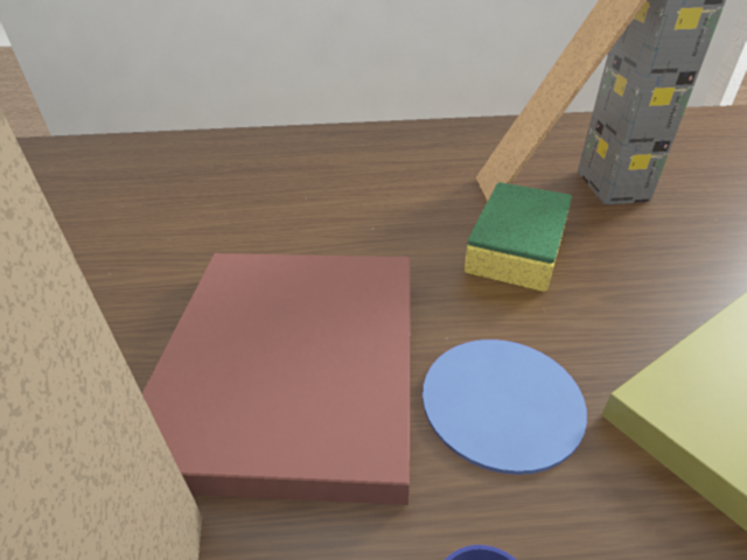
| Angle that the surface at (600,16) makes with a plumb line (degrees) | 28 deg |
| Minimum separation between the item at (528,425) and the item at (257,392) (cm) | 0.8 cm |
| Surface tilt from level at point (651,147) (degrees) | 90 deg |
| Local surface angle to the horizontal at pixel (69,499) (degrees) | 90 deg |
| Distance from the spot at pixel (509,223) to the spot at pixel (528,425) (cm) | 16.9 cm |
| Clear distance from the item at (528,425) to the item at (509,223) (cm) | 6.3 cm |
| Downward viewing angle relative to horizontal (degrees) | 39 deg |
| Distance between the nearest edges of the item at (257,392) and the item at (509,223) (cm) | 4.4 cm |
